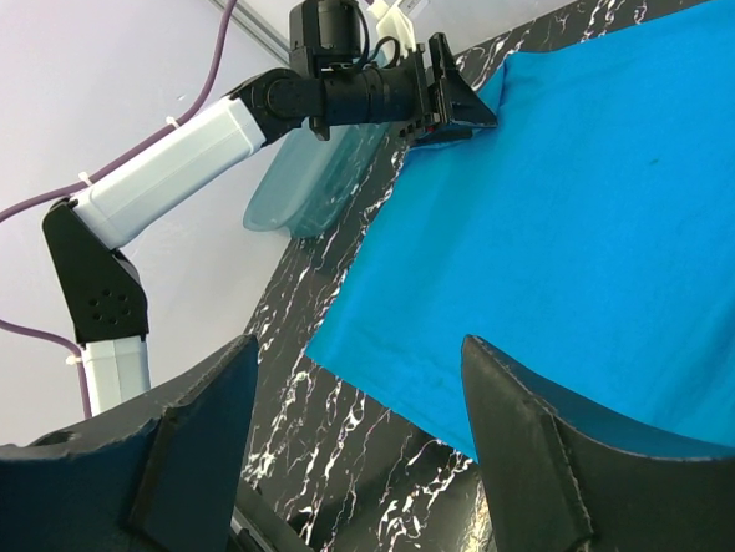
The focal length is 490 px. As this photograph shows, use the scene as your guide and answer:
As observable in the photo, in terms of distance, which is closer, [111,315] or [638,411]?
[638,411]

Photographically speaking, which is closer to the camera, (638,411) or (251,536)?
(638,411)

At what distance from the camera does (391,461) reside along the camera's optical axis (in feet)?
1.506

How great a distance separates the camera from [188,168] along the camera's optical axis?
45.2 centimetres

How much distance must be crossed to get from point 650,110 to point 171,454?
0.488 metres

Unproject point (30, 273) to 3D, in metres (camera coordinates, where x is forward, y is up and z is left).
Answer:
(0.722, 0.004, 0.507)

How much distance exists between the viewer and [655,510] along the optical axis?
0.174ft

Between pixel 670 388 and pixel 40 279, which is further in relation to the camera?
pixel 40 279

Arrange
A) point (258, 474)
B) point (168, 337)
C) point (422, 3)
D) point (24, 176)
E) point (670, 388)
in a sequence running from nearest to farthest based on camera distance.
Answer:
point (670, 388), point (422, 3), point (258, 474), point (24, 176), point (168, 337)

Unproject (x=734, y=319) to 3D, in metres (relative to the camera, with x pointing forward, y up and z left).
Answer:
(0.305, -0.027, -0.231)

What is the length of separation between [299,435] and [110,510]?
1.810ft

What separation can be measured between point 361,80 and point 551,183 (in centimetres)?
22.2

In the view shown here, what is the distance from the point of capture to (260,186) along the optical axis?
0.915 metres

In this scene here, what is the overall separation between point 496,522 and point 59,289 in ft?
2.661

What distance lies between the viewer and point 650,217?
384 mm

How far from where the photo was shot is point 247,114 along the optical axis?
1.523ft

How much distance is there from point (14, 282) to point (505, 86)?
748 mm

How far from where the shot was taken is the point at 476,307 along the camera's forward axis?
47.4 cm

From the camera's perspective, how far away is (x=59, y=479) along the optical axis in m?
0.052

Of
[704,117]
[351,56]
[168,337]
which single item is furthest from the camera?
[168,337]

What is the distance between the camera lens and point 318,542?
1.565 feet

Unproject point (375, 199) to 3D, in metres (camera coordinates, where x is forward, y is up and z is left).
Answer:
(0.735, 0.114, -0.012)

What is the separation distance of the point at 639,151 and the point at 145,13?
775 mm
